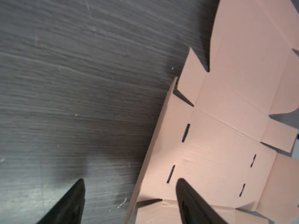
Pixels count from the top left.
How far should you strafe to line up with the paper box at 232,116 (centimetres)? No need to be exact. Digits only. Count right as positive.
13

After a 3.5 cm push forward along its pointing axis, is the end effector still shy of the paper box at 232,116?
yes

